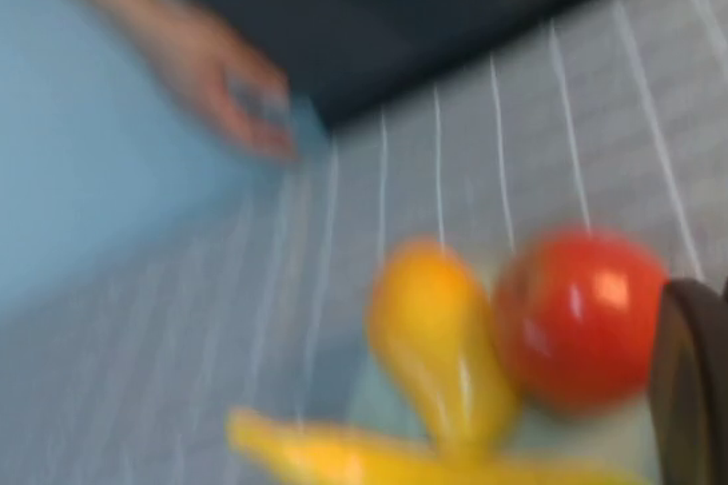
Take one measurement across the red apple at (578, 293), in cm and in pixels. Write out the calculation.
Actual size: about 7.6 cm
Edge pixels: (557, 408), (590, 231)
Size in the image = sqrt((590 - 557)^2 + (408 - 231)^2) = 180 px
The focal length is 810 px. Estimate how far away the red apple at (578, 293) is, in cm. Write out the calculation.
Distance from the camera = focal length * actual size / size in the image = 810 * 7.6 / 180 = 34.2 cm
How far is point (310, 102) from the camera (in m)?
0.64
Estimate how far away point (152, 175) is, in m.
0.77
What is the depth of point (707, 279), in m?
0.39
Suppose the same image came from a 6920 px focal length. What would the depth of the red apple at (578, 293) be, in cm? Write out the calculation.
Distance from the camera = focal length * actual size / size in the image = 6920 * 7.6 / 180 = 292.2 cm
